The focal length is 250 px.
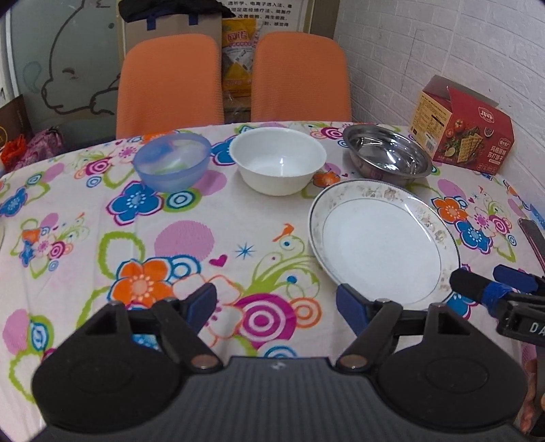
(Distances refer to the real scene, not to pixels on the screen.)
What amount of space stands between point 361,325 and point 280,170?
266mm

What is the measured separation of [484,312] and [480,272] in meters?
0.062

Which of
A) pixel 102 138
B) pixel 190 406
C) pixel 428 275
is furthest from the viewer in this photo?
pixel 102 138

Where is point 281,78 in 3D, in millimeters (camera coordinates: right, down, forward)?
(2, -503, 760)

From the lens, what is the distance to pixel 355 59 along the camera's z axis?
37.13 inches

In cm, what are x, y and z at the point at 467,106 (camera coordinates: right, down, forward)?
(36.0, -23.2, 35.0)

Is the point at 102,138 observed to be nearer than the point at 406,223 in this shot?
No

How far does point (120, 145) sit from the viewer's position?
1.190 ft

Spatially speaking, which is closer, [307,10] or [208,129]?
[208,129]

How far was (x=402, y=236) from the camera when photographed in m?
0.279

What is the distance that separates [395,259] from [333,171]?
0.161 meters

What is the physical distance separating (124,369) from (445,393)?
0.080 metres

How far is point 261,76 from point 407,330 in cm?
85.2

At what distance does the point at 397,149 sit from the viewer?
36.9 centimetres

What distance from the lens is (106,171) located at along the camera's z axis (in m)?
0.314

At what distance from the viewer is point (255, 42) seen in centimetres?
96.8

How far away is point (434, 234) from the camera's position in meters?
0.265

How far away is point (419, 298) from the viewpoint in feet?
0.705

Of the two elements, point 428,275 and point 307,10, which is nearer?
point 428,275

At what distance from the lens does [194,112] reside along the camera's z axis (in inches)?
28.28

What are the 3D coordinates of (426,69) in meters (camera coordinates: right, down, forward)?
(0.463, -0.501, 0.596)

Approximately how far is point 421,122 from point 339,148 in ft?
0.746

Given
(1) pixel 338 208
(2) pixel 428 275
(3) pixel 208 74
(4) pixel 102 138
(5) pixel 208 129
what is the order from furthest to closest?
(4) pixel 102 138, (3) pixel 208 74, (5) pixel 208 129, (1) pixel 338 208, (2) pixel 428 275
